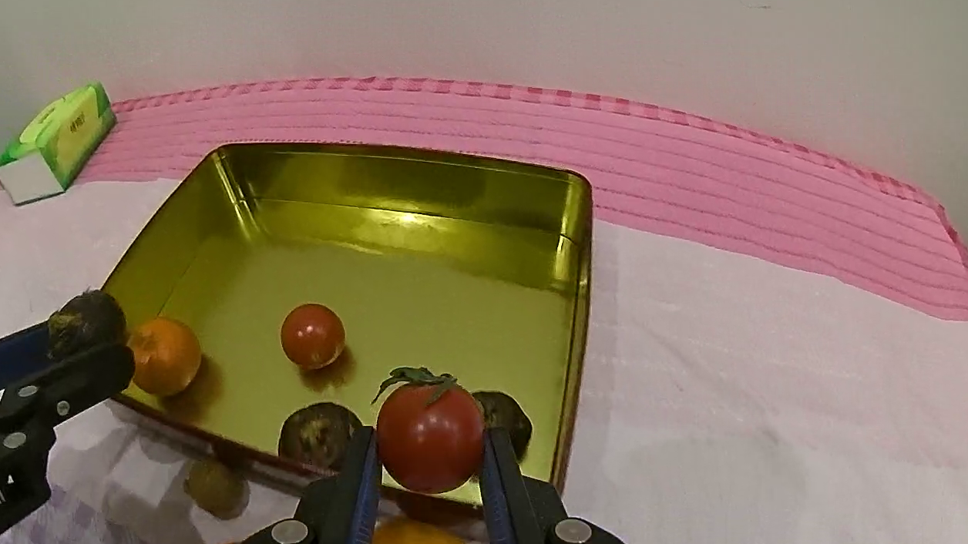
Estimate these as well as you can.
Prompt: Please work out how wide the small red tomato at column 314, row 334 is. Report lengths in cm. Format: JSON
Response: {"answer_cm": 3.0}

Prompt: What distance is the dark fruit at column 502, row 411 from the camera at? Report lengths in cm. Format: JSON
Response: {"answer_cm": 18.7}

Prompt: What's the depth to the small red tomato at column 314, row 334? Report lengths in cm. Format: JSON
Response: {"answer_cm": 21.3}

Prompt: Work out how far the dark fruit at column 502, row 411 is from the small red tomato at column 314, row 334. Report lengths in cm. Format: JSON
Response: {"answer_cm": 9.1}

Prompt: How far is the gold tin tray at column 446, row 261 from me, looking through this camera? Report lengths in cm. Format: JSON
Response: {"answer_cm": 26.5}

